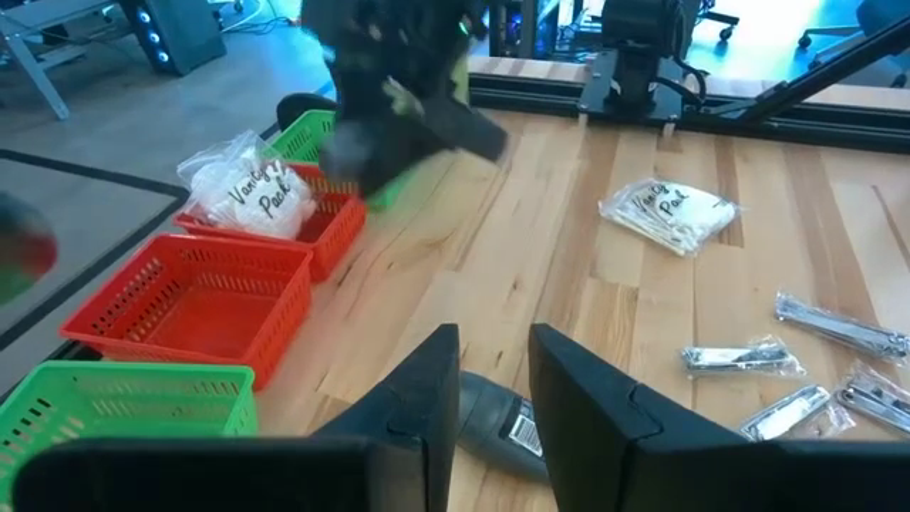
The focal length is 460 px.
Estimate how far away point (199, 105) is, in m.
2.787
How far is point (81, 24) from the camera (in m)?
3.237
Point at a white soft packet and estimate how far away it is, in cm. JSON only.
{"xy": [668, 211], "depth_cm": 43.9}
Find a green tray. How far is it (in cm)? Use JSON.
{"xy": [80, 398], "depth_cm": 31.4}
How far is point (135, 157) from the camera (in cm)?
236.4
